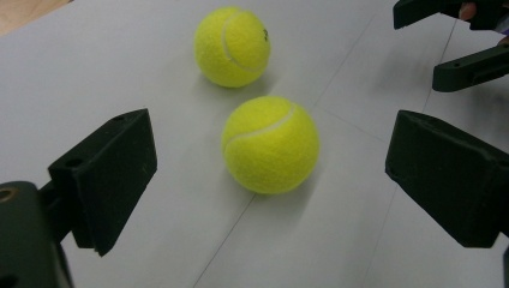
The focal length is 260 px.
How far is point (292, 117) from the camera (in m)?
0.158
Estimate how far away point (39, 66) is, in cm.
24.3
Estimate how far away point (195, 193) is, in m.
0.192
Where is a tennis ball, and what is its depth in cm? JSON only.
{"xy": [269, 141], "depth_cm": 15.1}
